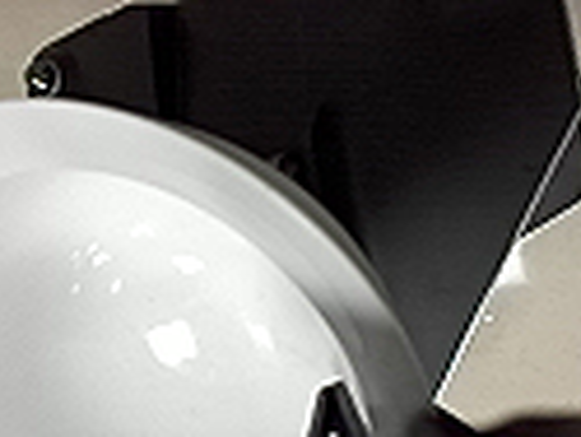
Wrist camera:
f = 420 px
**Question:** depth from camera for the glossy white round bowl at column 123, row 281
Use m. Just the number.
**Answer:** 0.155

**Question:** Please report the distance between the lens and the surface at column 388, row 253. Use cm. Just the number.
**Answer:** 37.9

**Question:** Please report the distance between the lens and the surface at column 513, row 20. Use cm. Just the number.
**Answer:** 34.4

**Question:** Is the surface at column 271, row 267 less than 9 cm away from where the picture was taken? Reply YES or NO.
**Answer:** NO.

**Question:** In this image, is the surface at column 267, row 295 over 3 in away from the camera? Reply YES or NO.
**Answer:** YES.

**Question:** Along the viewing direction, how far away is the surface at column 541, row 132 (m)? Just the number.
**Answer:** 0.335

